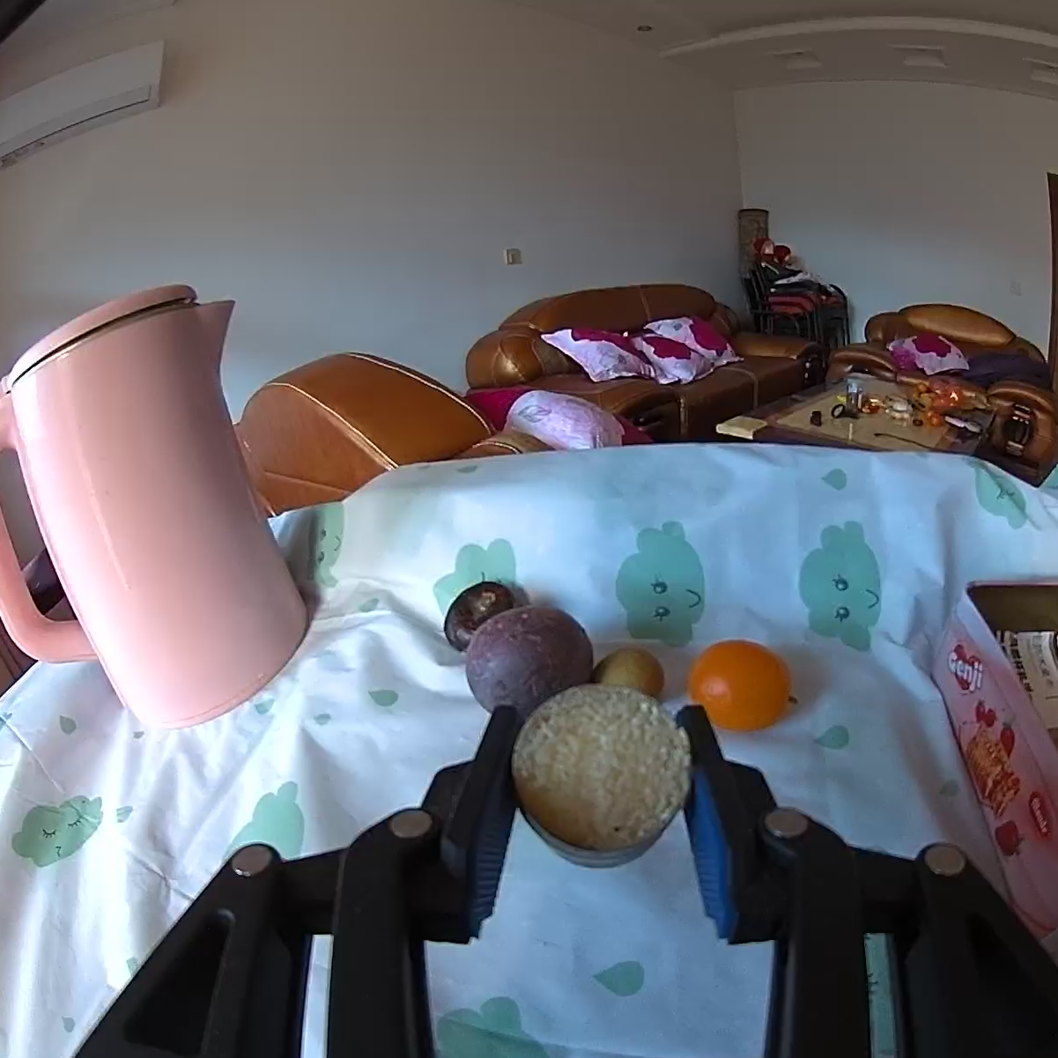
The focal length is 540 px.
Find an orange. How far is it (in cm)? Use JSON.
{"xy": [738, 684], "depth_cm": 19.5}
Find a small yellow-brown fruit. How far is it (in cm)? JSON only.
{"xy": [631, 671], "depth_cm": 21.2}
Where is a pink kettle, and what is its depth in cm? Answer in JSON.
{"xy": [146, 521], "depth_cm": 18.7}
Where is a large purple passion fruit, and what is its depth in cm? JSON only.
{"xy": [529, 660], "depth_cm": 19.5}
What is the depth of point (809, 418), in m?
1.666
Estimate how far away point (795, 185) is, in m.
3.306
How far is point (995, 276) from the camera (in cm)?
266.2
